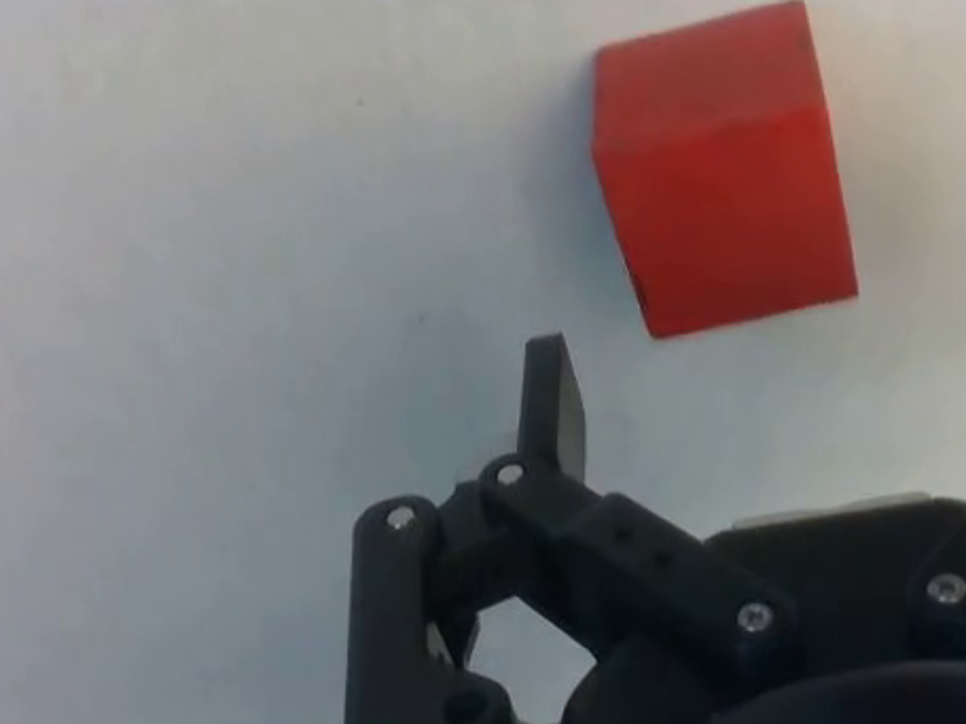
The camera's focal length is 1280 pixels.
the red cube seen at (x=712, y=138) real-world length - 0.068 m
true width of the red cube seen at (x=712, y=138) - 0.048 m
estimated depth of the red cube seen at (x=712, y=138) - 0.261 m
